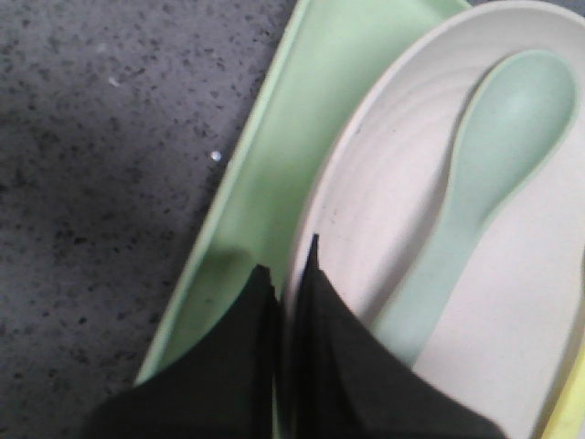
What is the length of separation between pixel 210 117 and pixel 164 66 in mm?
20

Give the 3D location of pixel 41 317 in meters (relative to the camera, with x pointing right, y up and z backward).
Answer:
(-0.064, -0.030, -0.115)

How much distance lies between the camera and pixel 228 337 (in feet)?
0.271

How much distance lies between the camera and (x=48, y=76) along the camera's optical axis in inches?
4.81

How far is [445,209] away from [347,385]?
0.401ft

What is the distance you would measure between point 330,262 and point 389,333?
3.9cm

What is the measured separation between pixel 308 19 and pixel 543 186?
5.04 inches

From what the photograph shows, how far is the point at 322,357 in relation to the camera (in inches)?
3.15

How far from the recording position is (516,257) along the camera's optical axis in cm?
19.8

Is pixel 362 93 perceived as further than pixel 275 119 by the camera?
Yes

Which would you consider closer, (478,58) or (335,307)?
(335,307)

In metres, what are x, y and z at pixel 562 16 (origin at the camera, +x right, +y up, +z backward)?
(0.095, 0.065, -0.159)

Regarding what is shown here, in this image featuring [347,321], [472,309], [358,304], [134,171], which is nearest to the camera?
[347,321]

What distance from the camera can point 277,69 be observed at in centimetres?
14.4

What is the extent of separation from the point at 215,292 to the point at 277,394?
0.038 meters

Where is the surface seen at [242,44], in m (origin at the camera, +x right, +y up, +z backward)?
(-0.017, 0.053, -0.153)

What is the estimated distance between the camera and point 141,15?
137 millimetres

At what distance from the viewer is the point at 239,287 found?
5.47 inches

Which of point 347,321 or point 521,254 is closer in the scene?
point 347,321

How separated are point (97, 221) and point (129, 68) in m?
0.046

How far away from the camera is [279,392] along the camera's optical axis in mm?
108

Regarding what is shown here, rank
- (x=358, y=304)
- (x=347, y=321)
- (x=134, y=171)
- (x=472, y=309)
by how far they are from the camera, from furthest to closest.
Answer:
(x=472, y=309) > (x=358, y=304) > (x=134, y=171) > (x=347, y=321)

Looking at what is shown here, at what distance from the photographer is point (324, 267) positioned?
0.473 ft
